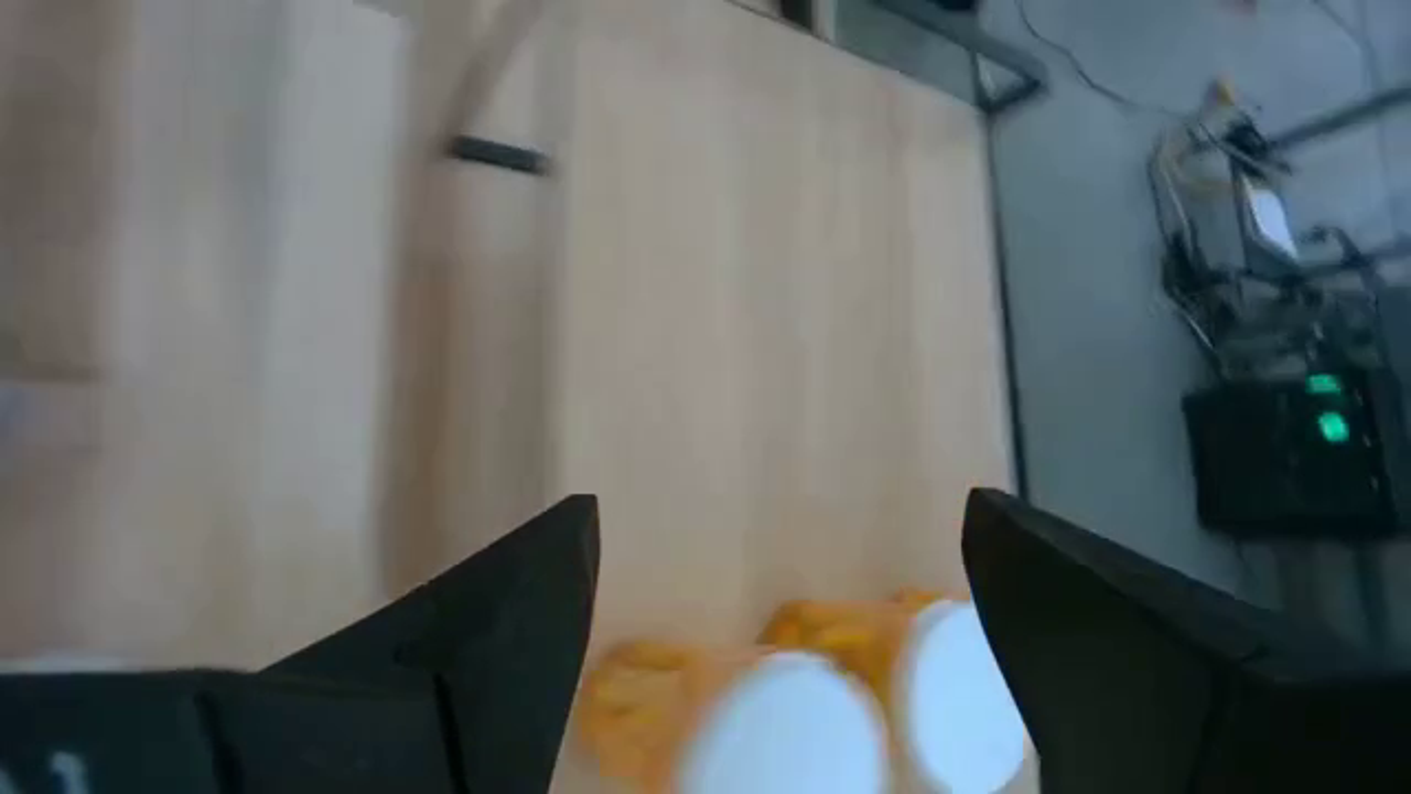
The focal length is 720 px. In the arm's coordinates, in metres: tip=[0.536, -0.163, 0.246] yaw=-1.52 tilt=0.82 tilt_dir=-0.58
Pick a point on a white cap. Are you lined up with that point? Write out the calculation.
White cap: at (790, 737)
Where the gripper would land, going straight down: (435, 572)
Error right in the picture ≈ 0.026 m
Error up in the picture ≈ -0.036 m
Picture right, in the arm's axes = (cos(yaw), sin(yaw)) = (cos(-1.52), sin(-1.52)) = (0.051, -0.999)
Picture up, in the arm's axes = (-sin(yaw), cos(yaw)) = (0.999, 0.051)
Move = error right × picture right + error up × picture up = 0.026 × (0.051, -0.999) + (-0.036) × (0.999, 0.051) = (-0.035, -0.028) m
New position = tip + move = (0.536, -0.163) + (-0.035, -0.028) = (0.501, -0.191) m
Distance to move = √((-0.035)² + (-0.028)²) = 0.045 m
Lined up (within 0.02 m)? 0.045 ≥ 0.02, so no
